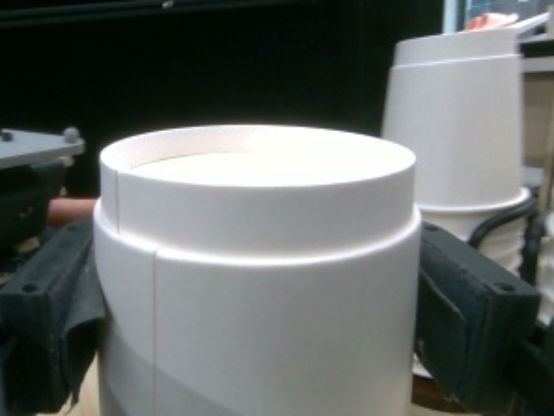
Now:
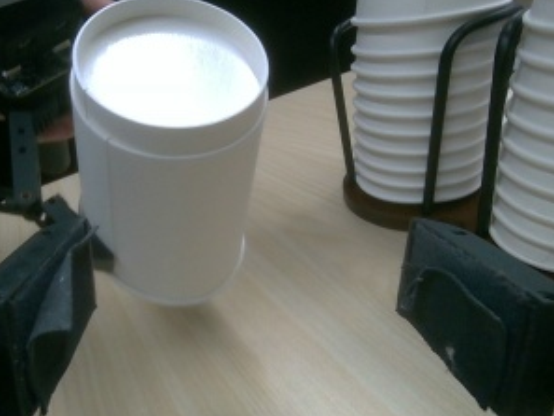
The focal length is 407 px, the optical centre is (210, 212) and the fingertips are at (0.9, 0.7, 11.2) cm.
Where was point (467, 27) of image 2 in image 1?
[493, 221]
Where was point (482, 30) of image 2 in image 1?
[505, 226]
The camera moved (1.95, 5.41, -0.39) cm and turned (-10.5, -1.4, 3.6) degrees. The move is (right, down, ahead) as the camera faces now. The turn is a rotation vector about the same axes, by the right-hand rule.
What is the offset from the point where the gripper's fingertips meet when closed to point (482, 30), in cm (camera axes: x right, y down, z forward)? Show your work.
Same point in image 1: (505, 226)
Lens distortion: small
Without the rotation = (505, 226) rotated by (10.5, 1.4, -3.6) degrees = (523, 131)
Disparity in y = 131 − 30 = 101 px
Pixels from centre = 131 − 212 = -81 px
Depth = (focal length × move down − pixels from centre × move ahead) ÷ disparity = (407 × 5.41 − (-81) × (-0.39)) ÷ 101 = (2201.87 − 31.59) ÷ 101 = 2170.28 ÷ 101 = 21.5 cm
Right of the camera ≈ 14.5 cm
Down from the camera ≈ -9.7 cm
Offset = (right, down, depth) − fingertips = (14.5, -9.7, 21.5) − (0.9, 0.7, 11.2) = (13.6, -10.4, 10.3) cm
Between the fingers? no
